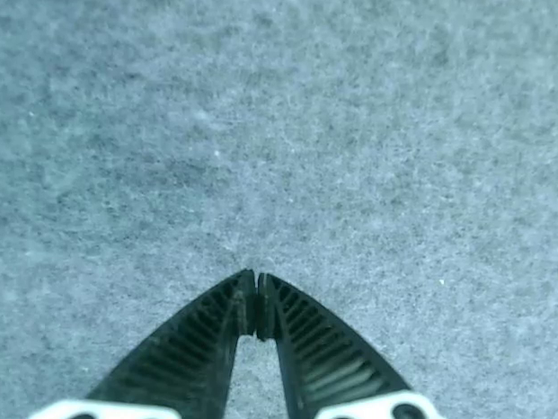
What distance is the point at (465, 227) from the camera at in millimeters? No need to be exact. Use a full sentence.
Looking through the camera, the point at (465, 227) is about 151mm away.
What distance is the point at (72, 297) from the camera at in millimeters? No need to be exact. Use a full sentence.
Looking through the camera, the point at (72, 297) is about 144mm away.
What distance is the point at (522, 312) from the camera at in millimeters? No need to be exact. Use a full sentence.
Looking through the camera, the point at (522, 312) is about 158mm away.
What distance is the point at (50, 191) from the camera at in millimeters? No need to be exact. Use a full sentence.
Looking through the camera, the point at (50, 191) is about 138mm away.
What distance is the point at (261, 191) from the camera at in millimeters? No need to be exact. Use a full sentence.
Looking through the camera, the point at (261, 191) is about 142mm away.
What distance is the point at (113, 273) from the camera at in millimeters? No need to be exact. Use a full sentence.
Looking through the camera, the point at (113, 273) is about 144mm away.
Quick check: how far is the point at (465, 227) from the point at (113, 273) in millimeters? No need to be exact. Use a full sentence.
The actual distance between the point at (465, 227) and the point at (113, 273) is close to 128mm.
